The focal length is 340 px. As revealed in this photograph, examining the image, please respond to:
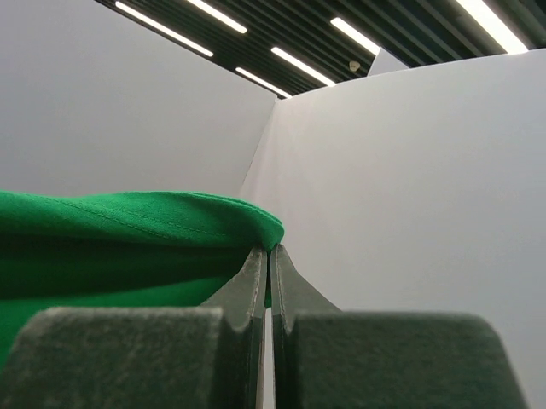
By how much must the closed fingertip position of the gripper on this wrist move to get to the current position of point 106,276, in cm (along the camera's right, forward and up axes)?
(-6.8, -1.0, -0.9)

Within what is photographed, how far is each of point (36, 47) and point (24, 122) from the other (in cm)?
12.6

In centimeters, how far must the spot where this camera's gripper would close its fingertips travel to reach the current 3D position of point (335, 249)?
27.9

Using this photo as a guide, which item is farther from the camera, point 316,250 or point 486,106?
point 316,250

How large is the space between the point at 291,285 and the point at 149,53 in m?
0.654

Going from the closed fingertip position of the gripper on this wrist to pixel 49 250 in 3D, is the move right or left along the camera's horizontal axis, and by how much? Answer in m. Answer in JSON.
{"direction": "left", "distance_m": 0.087}

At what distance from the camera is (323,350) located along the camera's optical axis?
32 millimetres

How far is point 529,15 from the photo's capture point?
106.5 cm

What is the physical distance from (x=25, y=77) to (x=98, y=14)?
0.163 metres

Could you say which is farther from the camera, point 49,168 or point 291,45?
point 291,45

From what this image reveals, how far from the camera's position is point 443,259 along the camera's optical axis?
0.288m

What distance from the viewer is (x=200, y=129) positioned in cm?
67.8

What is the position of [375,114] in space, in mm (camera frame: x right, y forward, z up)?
(132, 430, 121)

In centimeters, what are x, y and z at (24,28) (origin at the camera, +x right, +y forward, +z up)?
(-40.7, 54.3, 29.4)

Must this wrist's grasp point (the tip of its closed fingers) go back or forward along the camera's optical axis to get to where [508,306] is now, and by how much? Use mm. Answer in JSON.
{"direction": "forward", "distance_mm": 85}

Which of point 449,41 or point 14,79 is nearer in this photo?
point 14,79

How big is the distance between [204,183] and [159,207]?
1.890ft

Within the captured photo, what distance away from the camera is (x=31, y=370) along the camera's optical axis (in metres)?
0.031

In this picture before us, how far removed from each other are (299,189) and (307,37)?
0.943m

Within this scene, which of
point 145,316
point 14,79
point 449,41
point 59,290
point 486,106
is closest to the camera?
point 145,316

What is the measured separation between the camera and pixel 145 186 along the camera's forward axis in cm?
65.6

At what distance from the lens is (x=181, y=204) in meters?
0.137

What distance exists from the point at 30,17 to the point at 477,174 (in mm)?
690

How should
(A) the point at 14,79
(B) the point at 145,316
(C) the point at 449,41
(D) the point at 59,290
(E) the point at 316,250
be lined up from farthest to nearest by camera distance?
(C) the point at 449,41, (A) the point at 14,79, (E) the point at 316,250, (D) the point at 59,290, (B) the point at 145,316

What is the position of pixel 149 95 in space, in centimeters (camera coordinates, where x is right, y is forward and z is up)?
(-23.4, 63.1, 21.3)

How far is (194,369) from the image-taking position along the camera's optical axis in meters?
0.031

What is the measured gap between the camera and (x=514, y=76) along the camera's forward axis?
0.282m
